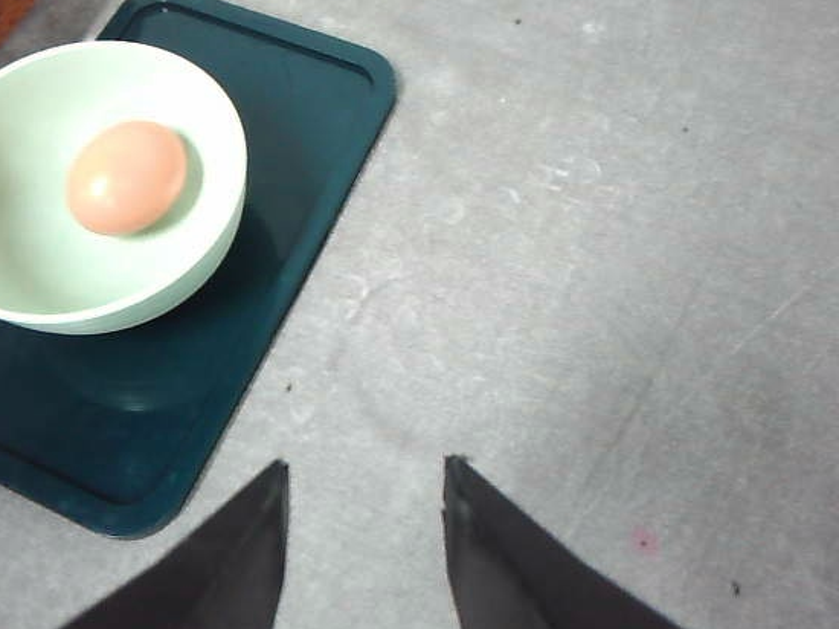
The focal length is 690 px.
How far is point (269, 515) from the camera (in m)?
0.102
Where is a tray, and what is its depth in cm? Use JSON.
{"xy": [305, 135], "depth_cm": 35.3}
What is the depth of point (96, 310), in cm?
25.4
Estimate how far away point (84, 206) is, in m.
0.308
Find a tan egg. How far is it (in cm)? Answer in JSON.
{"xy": [127, 176], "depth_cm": 30.2}
